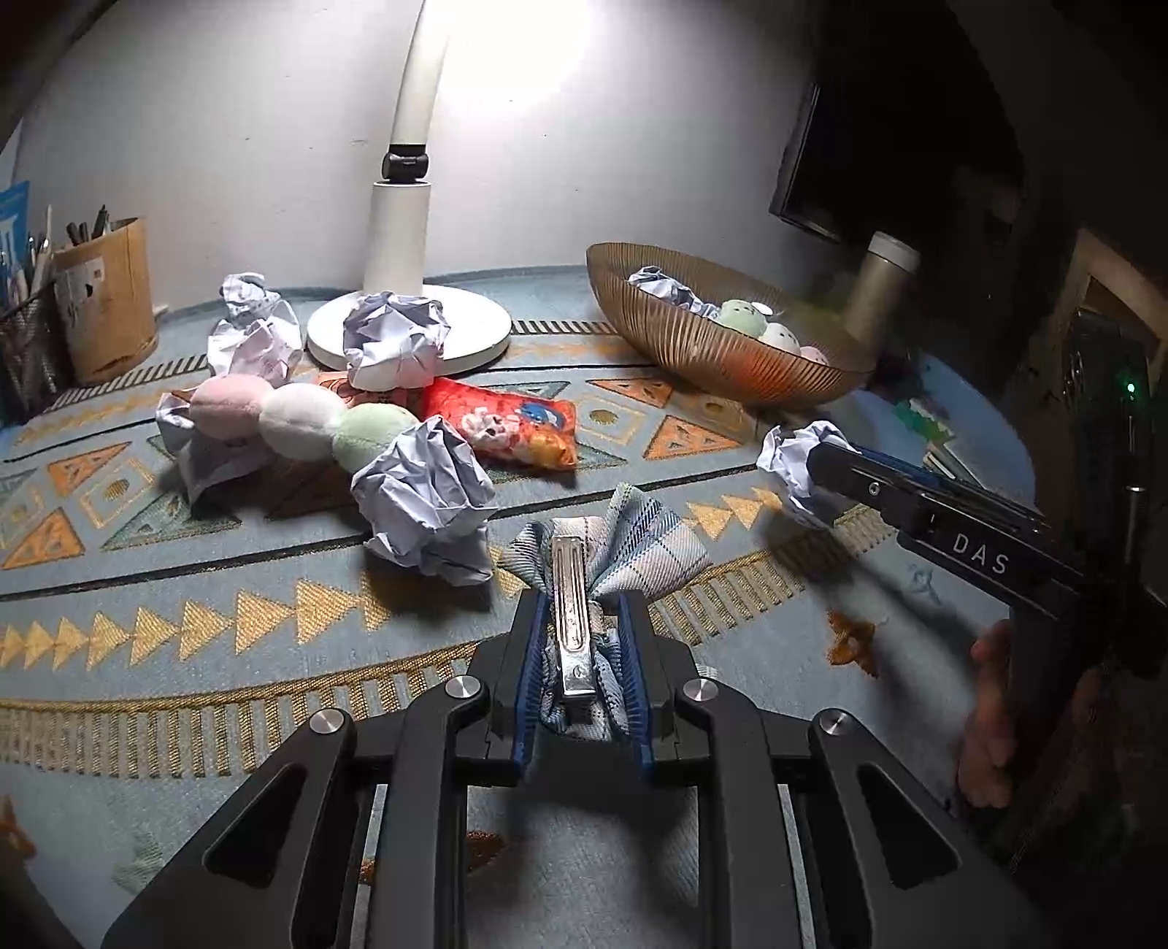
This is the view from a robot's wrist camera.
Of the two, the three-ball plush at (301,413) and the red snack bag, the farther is the red snack bag.
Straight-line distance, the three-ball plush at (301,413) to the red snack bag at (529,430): 0.108 meters.
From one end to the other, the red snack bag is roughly 0.080 meters.
